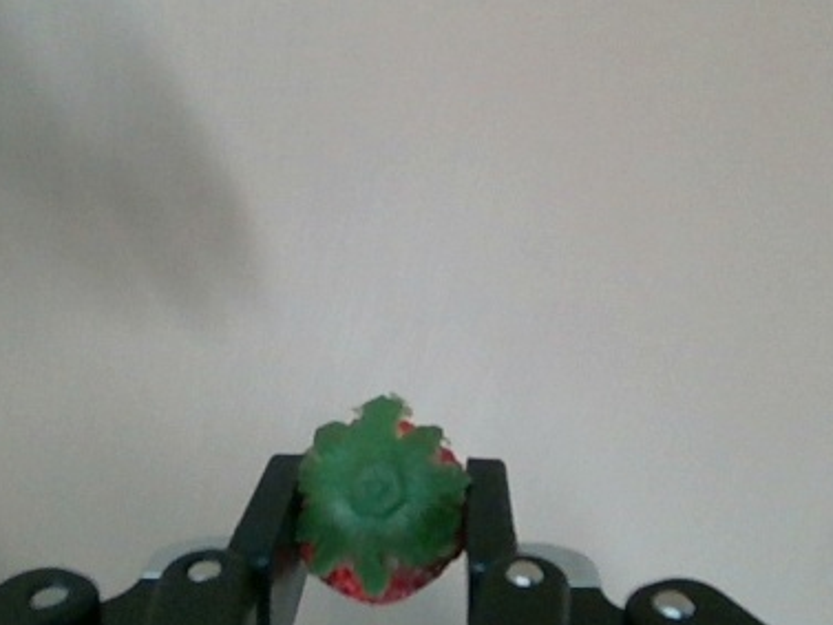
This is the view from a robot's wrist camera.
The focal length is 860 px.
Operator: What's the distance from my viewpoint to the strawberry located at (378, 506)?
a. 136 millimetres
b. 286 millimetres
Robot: a. 136 millimetres
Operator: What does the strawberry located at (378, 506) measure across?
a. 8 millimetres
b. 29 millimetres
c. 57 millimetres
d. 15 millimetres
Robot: b. 29 millimetres
